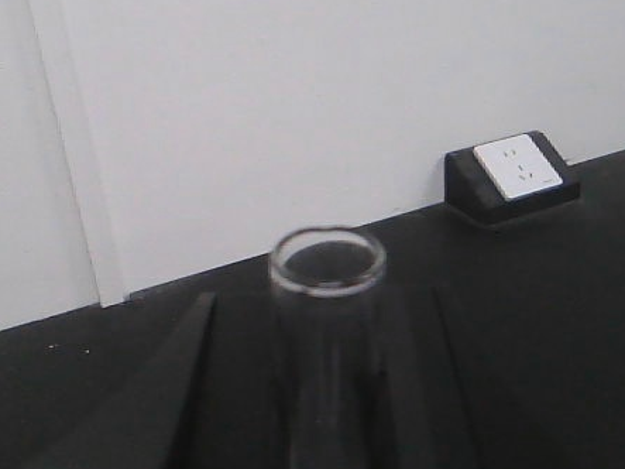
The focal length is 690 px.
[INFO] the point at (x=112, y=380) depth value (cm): 64.8
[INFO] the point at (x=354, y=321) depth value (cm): 9.3
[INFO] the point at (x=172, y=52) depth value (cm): 69.0
